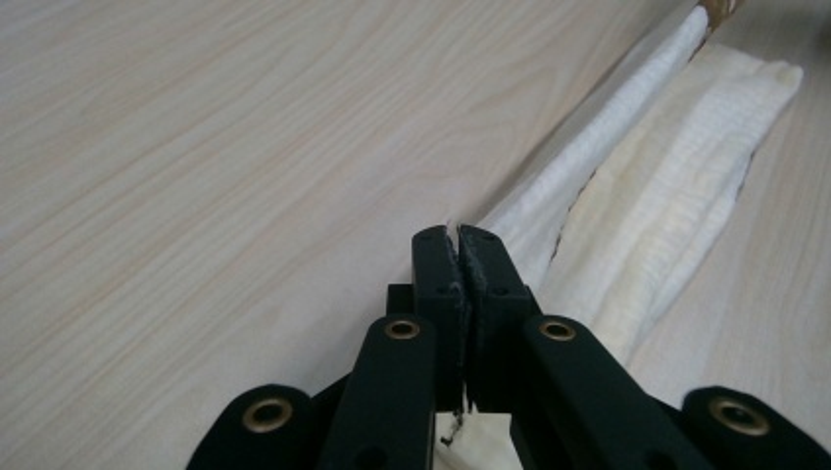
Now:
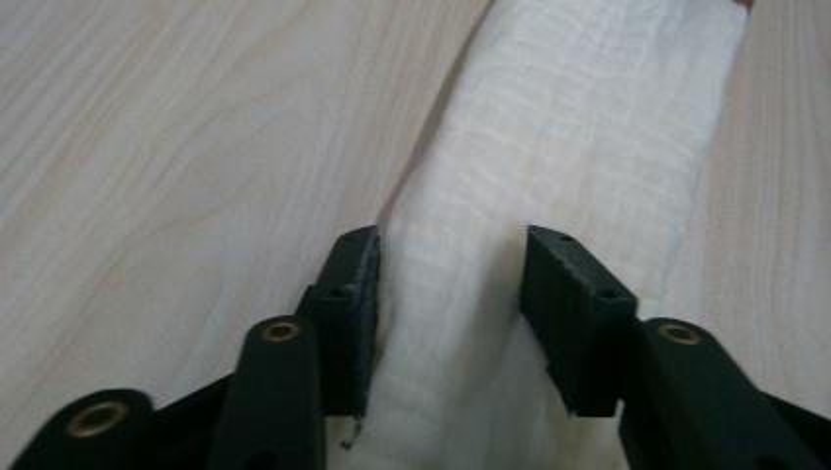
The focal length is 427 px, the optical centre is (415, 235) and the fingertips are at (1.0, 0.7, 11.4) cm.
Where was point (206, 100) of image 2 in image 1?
[452, 122]
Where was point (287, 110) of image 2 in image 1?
[495, 138]
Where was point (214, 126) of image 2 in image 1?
[455, 135]
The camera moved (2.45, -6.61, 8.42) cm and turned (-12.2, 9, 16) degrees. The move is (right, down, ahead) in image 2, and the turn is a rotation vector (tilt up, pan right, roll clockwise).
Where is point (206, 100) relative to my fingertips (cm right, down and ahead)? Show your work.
In image 1: (452, 122)
Lens distortion: small
Without the rotation = (452, 122) rotated by (12.2, -9, -16) degrees = (337, 21)
Shift in x = 337 − 206 = 131 px
Pixels from centre = 337 − 415 = -78 px
Depth = (focal length × move right − pixels from centre × move ahead) ÷ shift = (427 × 2.45 − (-78) × 8.42) ÷ 131 = (1046.15 − (-656.76)) ÷ 131 = 1702.91 ÷ 131 = 13.0 cm
Right of the camera = (x − centre x) × depth ÷ focal length = (206 − 415) × 13.0 ÷ 427 = -6.4 cm
Down from the camera = (y − centre y) × depth ÷ focal length = (100 − 235) × 13.0 ÷ 427 = -4.1 cm
From the fingertips = (right, down, depth) − fingertips = (-6.4, -4.1, 13.0) − (1.0, 0.7, 11.4) = (-7.4, -4.8, 1.6) cm
Between the fingers? no
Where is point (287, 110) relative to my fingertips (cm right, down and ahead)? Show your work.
In image 1: (495, 138)
Lens distortion: small
Without the rotation = (495, 138) rotated by (12.2, -9, -16) degrees = (386, 28)
Shift in x = 386 − 287 = 99 px
Pixels from centre = 386 − 415 = -29 px
Depth = (focal length × move right − pixels from centre × move ahead) ÷ shift = (427 × 2.45 − (-29) × 8.42) ÷ 99 = (1046.15 − (-244.18)) ÷ 99 = 1290.33 ÷ 99 = 13.0 cm
Right of the camera = (x − centre x) × depth ÷ focal length = (287 − 415) × 13.0 ÷ 427 = -3.9 cm
Down from the camera = (y − centre y) × depth ÷ focal length = (110 − 235) × 13.0 ÷ 427 = -3.8 cm
From the fingertips = (right, down, depth) − fingertips = (-3.9, -3.8, 13.0) − (1.0, 0.7, 11.4) = (-4.9, -4.5, 1.6) cm
Between the fingers? no
